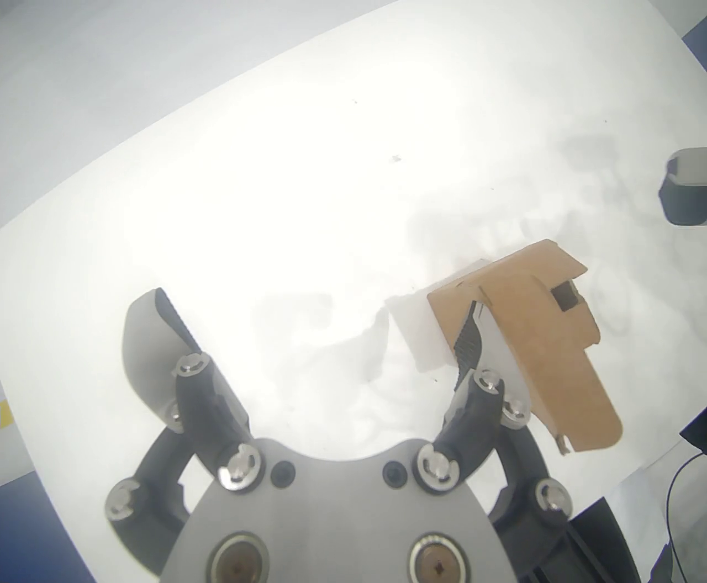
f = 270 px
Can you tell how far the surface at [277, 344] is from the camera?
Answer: It's about 27.0cm away.
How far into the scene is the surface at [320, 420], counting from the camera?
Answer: Somewhere near 26.0cm.
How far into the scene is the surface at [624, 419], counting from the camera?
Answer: Estimated at 24.9cm.
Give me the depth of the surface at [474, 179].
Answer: 27.8cm.
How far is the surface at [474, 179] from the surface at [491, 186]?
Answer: Around 2.0cm, point to point.
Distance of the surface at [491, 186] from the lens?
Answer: Roughly 27.7cm from the viewpoint.
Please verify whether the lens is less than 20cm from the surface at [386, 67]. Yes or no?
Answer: No
